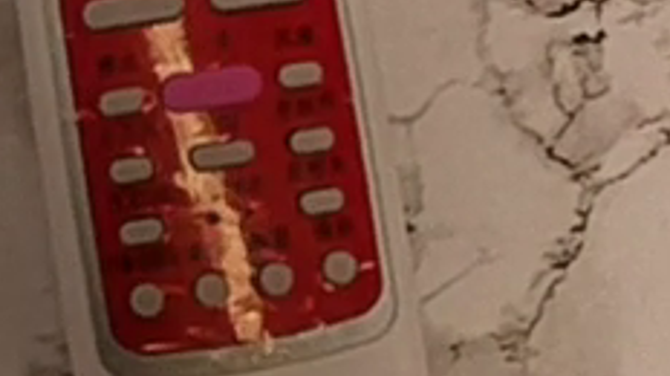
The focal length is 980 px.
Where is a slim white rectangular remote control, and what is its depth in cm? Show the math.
Position in the image: (220, 186)
Endpoints: (39, 143), (373, 90)
Apparent span = sqrt((373 - 39)^2 + (143 - 90)^2) = 338 px
Actual span ≈ 5.0 cm
Distance = focal length * actual span / apparent span = 980 * 5.0 / 338 = 14.5 cm
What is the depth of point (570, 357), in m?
0.166
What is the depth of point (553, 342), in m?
0.166
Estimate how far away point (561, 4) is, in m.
0.169
